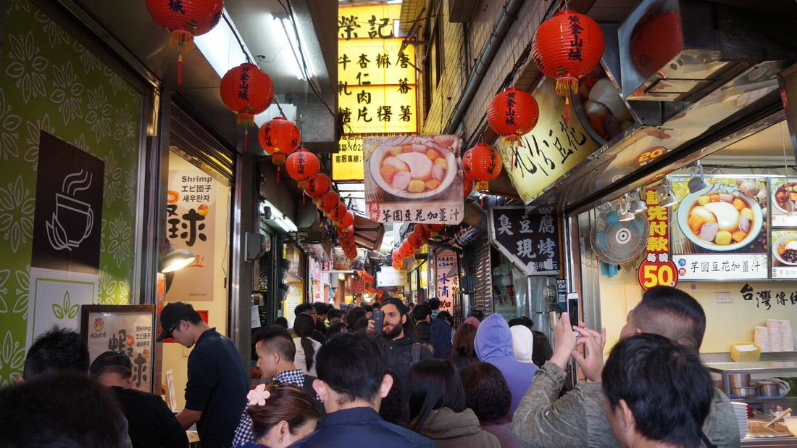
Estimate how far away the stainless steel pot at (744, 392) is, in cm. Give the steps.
Endpoints: (731, 394), (758, 391)
Actual size ≈ 29.4 cm
Size in pixels = √((758 − 731)² + (394 − 391)²) = 27 px
Focal length ≈ 550 px
Depth = focal length × actual size / size in pixels = 550 × 29.4 / 27 = 598.9 cm
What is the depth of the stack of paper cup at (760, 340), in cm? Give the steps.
Endpoints: (761, 326), (761, 352)
Actual size ≈ 36.1 cm
Size in pixels = 352 − 326 = 26 px
Depth = focal length × actual size / size in pixels = 550 × 36.1 / 26 = 763.7 cm
